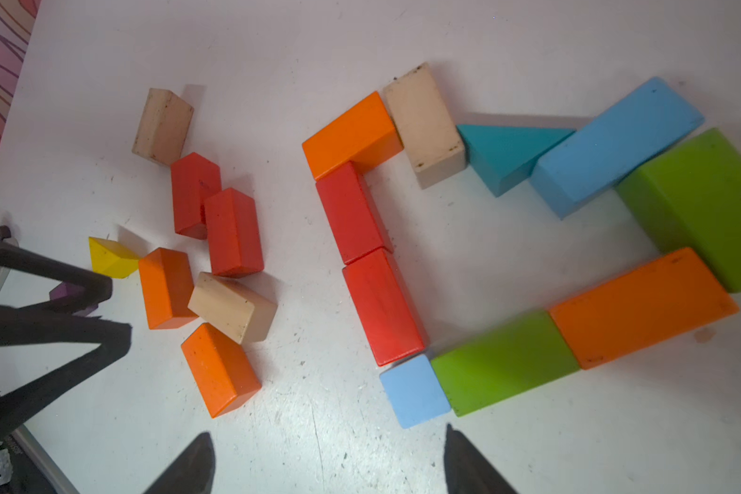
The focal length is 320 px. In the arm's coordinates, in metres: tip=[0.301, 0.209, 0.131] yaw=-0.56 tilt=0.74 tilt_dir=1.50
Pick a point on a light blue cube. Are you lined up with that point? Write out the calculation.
Light blue cube: at (412, 390)
Going straight down, the gripper lands at: (398, 393)
Offset right in the picture ≈ 0.008 m
Offset up in the picture ≈ 0.003 m
Picture right, in the arm's axes = (cos(yaw), sin(yaw)) = (cos(-0.56), sin(-0.56)) = (0.847, -0.531)
Picture up, in the arm's axes = (-sin(yaw), cos(yaw)) = (0.531, 0.847)
Move = offset right × picture right + offset up × picture up = 0.008 × (0.847, -0.531) + 0.003 × (0.531, 0.847) = (0.008, -0.002) m
Goal = tip + move = (0.301, 0.209) + (0.008, -0.002) = (0.309, 0.207) m
Length of the move = √(0.008² + (-0.002)²) = 0.008 m
Lined up (within 0.02 m)? 0.008 < 0.02, so yes
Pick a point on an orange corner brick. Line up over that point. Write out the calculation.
Orange corner brick: at (352, 134)
Going straight down, the gripper lands at: (398, 393)
Offset right in the picture ≈ -0.026 m
Offset up in the picture ≈ 0.150 m
Picture right, in the arm's axes = (cos(yaw), sin(yaw)) = (cos(-0.56), sin(-0.56)) = (0.847, -0.531)
Picture up, in the arm's axes = (-sin(yaw), cos(yaw)) = (0.531, 0.847)
Move = offset right × picture right + offset up × picture up = -0.026 × (0.847, -0.531) + 0.150 × (0.531, 0.847) = (0.058, 0.141) m
Goal = tip + move = (0.301, 0.209) + (0.058, 0.141) = (0.359, 0.350) m
Length of the move = √(0.058² + 0.141²) = 0.152 m
Already lined up (within 0.02 m)? 0.152 ≥ 0.02, so no
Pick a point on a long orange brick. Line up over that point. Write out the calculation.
Long orange brick: at (641, 306)
Going straight down, the gripper lands at: (398, 393)
Offset right in the picture ≈ 0.112 m
Offset up in the picture ≈ 0.044 m
Picture right, in the arm's axes = (cos(yaw), sin(yaw)) = (cos(-0.56), sin(-0.56)) = (0.847, -0.531)
Picture up, in the arm's axes = (-sin(yaw), cos(yaw)) = (0.531, 0.847)
Move = offset right × picture right + offset up × picture up = 0.112 × (0.847, -0.531) + 0.044 × (0.531, 0.847) = (0.118, -0.022) m
Goal = tip + move = (0.301, 0.209) + (0.118, -0.022) = (0.419, 0.187) m
Length of the move = √(0.118² + (-0.022)²) = 0.120 m
Already lined up (within 0.02 m)? 0.120 ≥ 0.02, so no
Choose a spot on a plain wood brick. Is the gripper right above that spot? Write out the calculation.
Plain wood brick: at (426, 132)
Going straight down, the gripper lands at: (398, 393)
Offset right in the picture ≈ 0.021 m
Offset up in the picture ≈ 0.141 m
Picture right, in the arm's axes = (cos(yaw), sin(yaw)) = (cos(-0.56), sin(-0.56)) = (0.847, -0.531)
Picture up, in the arm's axes = (-sin(yaw), cos(yaw)) = (0.531, 0.847)
Move = offset right × picture right + offset up × picture up = 0.021 × (0.847, -0.531) + 0.141 × (0.531, 0.847) = (0.093, 0.108) m
Goal = tip + move = (0.301, 0.209) + (0.093, 0.108) = (0.394, 0.317) m
Length of the move = √(0.093² + 0.108²) = 0.143 m
Lined up (within 0.02 m)? 0.143 ≥ 0.02, so no
